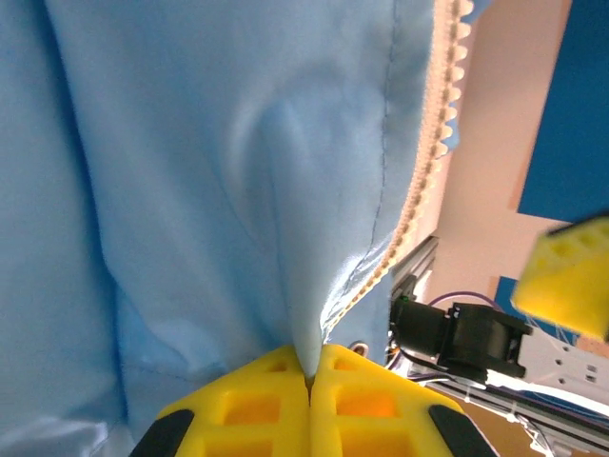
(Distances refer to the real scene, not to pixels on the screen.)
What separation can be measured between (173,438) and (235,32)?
0.215ft

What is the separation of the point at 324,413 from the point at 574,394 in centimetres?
43.9

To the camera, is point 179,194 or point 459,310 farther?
point 459,310

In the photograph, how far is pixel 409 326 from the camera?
46.3cm

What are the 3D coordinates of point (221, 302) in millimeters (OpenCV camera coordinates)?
(-18, 16, 82)

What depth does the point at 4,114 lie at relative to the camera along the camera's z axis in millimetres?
70

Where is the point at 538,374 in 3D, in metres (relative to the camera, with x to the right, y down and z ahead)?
(0.247, 0.155, 0.392)

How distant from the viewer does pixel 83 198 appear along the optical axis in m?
0.09

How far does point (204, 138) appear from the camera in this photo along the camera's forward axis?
0.228 ft

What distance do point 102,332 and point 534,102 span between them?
2.398 ft

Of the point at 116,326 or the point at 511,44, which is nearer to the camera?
the point at 116,326

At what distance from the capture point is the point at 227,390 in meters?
0.07

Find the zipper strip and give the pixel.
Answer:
[433, 124]

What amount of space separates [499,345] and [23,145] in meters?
0.46

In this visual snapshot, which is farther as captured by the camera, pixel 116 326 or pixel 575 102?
pixel 575 102

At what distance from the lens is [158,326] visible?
0.09 m

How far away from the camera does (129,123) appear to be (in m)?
0.07

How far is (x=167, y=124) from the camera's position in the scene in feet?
0.23
